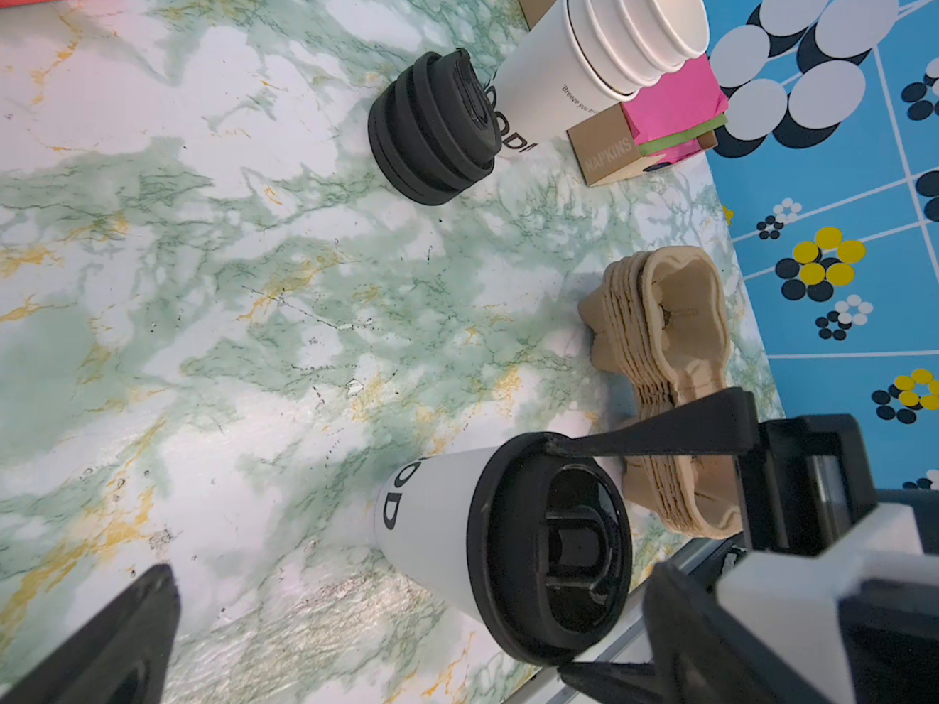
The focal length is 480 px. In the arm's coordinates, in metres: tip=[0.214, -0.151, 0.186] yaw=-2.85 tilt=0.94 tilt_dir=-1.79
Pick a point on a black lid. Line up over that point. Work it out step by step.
Black lid: at (547, 541)
Going straight down, the gripper lands at: (200, 525)
Gap right in the image ≈ 0.101 m
Gap up in the image ≈ -0.003 m
Image right, in the arm's axes = (cos(yaw), sin(yaw)) = (cos(-2.85), sin(-2.85)) = (-0.958, -0.287)
Image up, in the arm's axes = (-sin(yaw), cos(yaw)) = (0.287, -0.958)
Move = gap right · image right + gap up · image up = 0.101 · (-0.958, -0.287) + (-0.003) · (0.287, -0.958) = (-0.098, -0.026) m
Goal = tip + move = (0.214, -0.151) + (-0.098, -0.026) = (0.116, -0.177) m
Length of the move = √((-0.098)² + (-0.026)²) = 0.101 m
Lined up already (within 0.02 m)? 0.101 ≥ 0.02, so no
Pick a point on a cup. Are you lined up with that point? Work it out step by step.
Cup: at (547, 91)
Going straight down, the gripper lands at: (200, 525)
Gap right in the image ≈ 0.187 m
Gap up in the image ≈ 0.271 m
Image right, in the arm's axes = (cos(yaw), sin(yaw)) = (cos(-2.85), sin(-2.85)) = (-0.958, -0.287)
Image up, in the arm's axes = (-sin(yaw), cos(yaw)) = (0.287, -0.958)
Move = gap right · image right + gap up · image up = 0.187 · (-0.958, -0.287) + 0.271 · (0.287, -0.958) = (-0.101, -0.313) m
Goal = tip + move = (0.214, -0.151) + (-0.101, -0.313) = (0.113, -0.464) m
Length of the move = √((-0.101)² + (-0.313)²) = 0.329 m
Lined up (within 0.02 m)? 0.329 ≥ 0.02, so no
